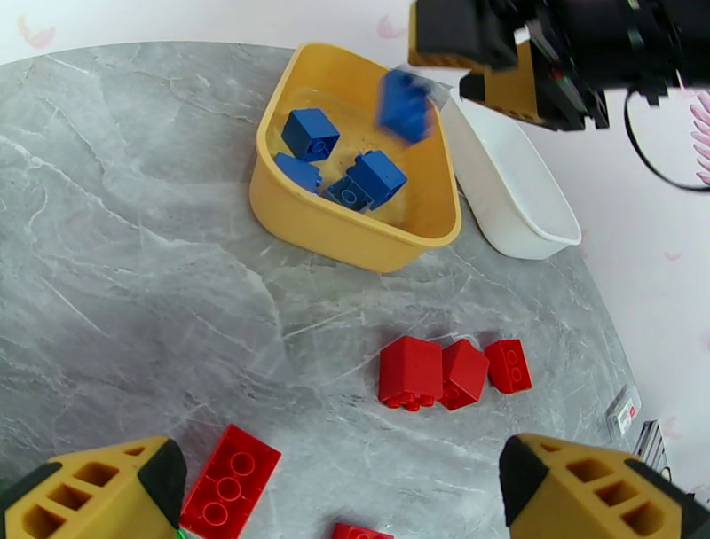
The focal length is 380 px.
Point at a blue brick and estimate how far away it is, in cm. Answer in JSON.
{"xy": [309, 136], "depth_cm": 29.4}
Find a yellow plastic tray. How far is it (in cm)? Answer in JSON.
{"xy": [327, 77], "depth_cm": 36.7}
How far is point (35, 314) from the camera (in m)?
0.163
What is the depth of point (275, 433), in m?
0.204
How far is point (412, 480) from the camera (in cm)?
22.5
